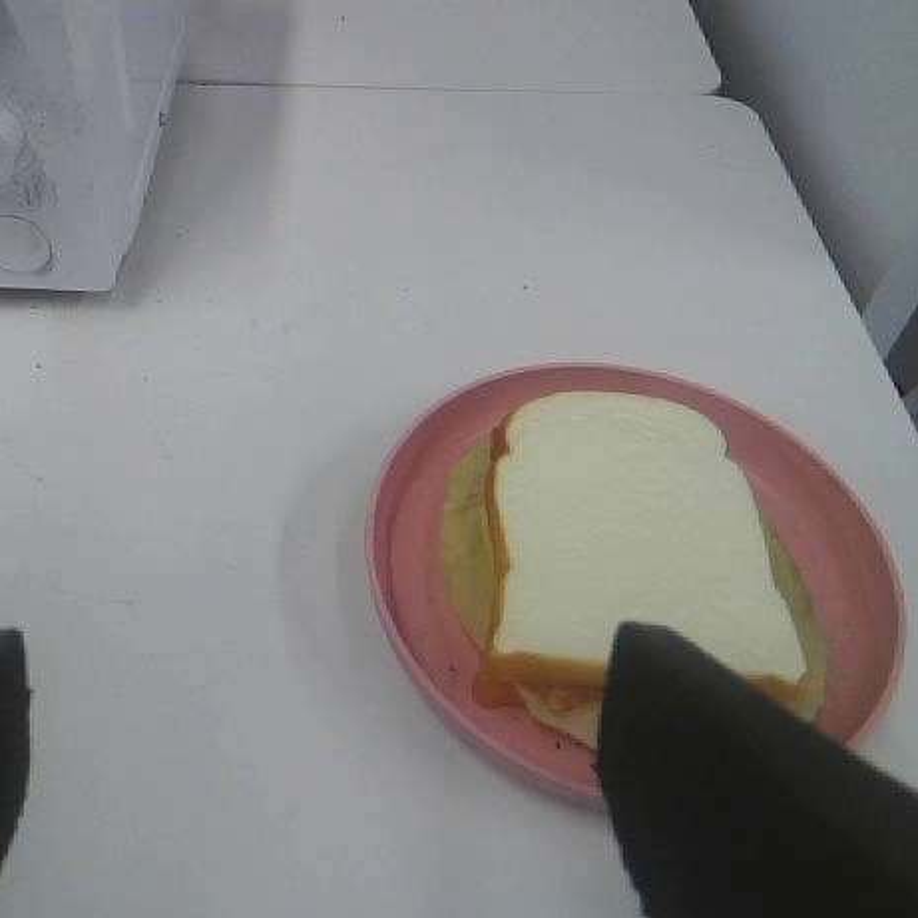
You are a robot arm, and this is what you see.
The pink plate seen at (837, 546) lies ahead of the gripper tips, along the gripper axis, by 265mm.
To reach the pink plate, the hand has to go right.
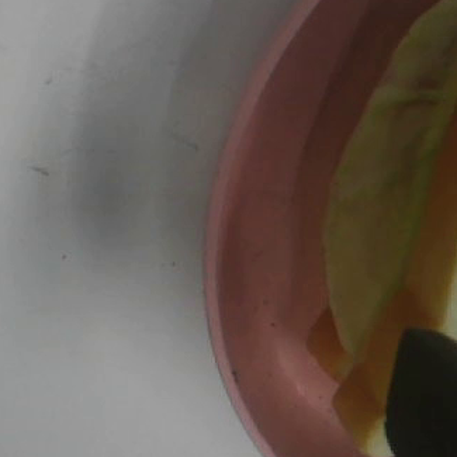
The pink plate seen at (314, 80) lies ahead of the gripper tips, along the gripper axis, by 99mm.
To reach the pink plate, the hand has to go right.
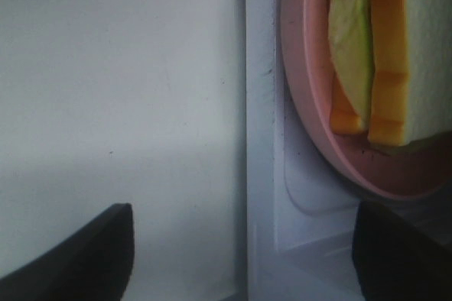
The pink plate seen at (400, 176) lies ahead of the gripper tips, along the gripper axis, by 117mm.
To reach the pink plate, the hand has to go right.
